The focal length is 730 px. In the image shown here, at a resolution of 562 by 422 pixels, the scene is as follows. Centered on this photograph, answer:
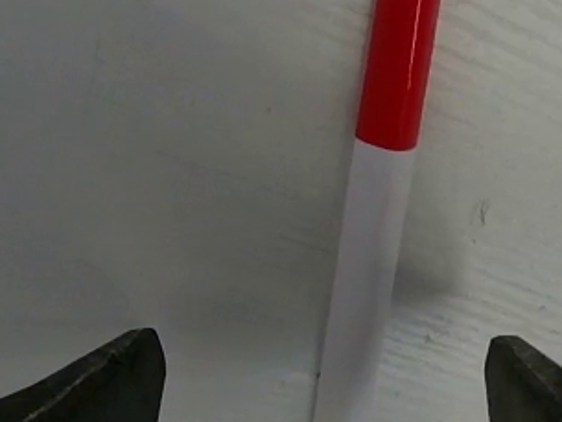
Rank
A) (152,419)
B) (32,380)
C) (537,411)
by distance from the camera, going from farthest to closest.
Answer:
1. (32,380)
2. (152,419)
3. (537,411)

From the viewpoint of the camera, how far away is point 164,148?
149 mm

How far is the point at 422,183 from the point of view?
0.504 ft

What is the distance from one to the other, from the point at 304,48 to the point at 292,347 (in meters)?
0.065

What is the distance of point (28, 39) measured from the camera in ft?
0.467

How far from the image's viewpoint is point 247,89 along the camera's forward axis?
14.6 cm

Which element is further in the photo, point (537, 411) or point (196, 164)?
point (196, 164)

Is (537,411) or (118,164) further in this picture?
(118,164)

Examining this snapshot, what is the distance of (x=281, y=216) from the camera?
15.4 cm

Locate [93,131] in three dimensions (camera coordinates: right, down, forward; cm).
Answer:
(-3.7, -1.5, 14.8)

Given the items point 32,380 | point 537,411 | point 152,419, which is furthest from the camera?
point 32,380

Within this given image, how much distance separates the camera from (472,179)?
0.154 metres

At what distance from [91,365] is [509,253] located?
92 mm

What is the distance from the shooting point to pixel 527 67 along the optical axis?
0.147 m

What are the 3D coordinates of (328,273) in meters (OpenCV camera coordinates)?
(0.011, 0.014, 0.159)

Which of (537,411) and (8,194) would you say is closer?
(537,411)

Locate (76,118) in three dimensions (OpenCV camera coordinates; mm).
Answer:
(-40, -18, 147)

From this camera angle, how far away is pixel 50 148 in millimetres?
148

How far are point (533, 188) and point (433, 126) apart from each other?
27mm

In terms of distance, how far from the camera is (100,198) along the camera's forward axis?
0.152m

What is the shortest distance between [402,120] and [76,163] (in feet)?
0.214

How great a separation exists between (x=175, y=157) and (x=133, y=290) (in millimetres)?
31
